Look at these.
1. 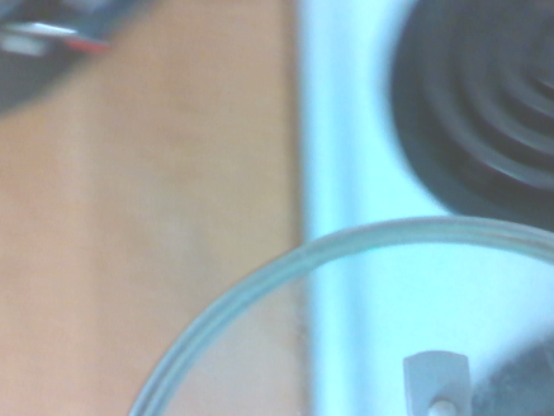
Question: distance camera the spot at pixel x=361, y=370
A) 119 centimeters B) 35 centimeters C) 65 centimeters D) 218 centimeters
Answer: B)

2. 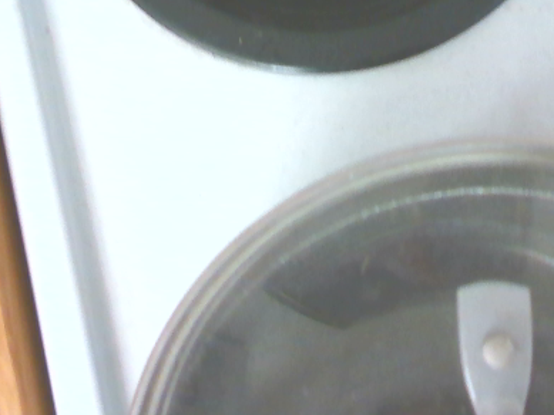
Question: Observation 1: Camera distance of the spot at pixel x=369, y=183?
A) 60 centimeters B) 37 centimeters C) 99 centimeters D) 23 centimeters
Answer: B)

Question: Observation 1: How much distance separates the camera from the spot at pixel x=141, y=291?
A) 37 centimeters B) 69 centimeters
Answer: A)

